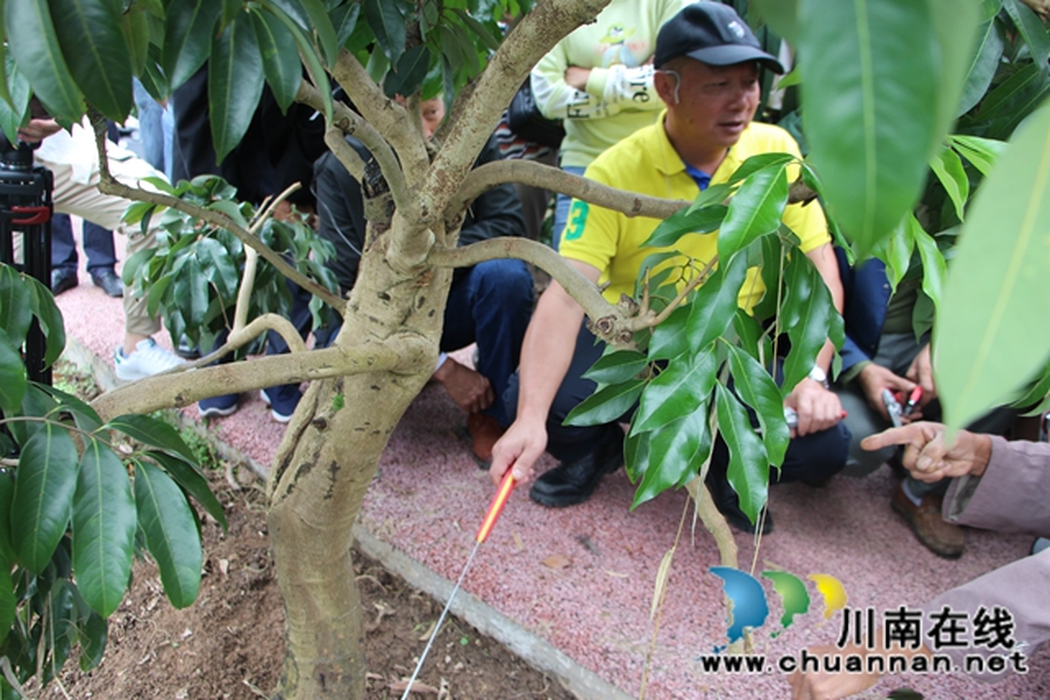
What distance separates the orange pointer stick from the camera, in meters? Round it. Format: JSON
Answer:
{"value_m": 1.5}
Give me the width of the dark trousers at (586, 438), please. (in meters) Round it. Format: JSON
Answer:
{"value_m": 0.4}
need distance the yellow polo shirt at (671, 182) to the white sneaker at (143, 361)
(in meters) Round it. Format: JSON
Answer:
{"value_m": 1.4}
